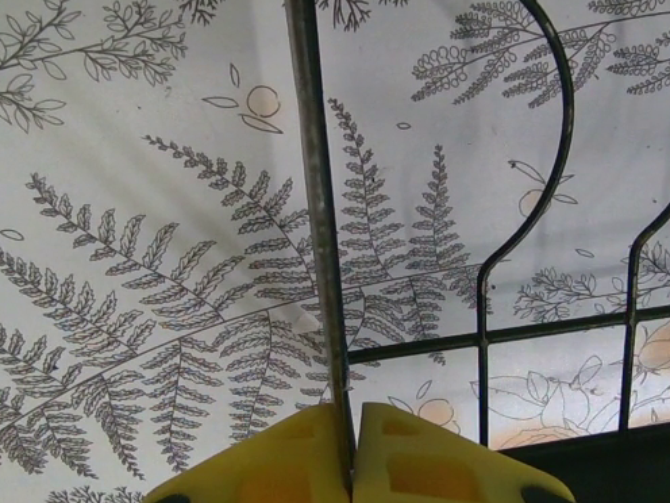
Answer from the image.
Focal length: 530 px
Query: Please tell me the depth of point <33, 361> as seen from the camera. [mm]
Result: 138
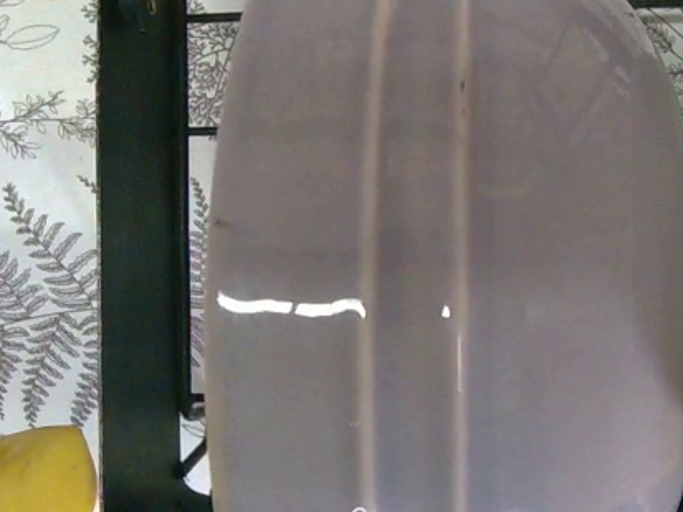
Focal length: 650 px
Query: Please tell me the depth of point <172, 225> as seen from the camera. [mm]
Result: 221
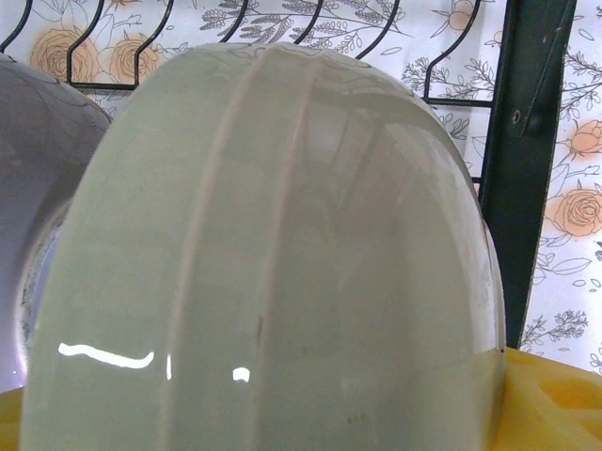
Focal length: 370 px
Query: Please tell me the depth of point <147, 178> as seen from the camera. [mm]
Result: 59
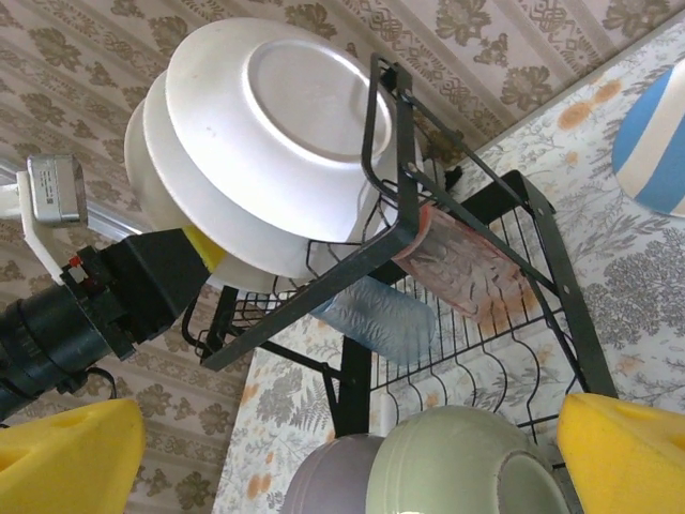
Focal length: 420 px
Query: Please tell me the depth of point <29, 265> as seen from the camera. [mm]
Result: 811
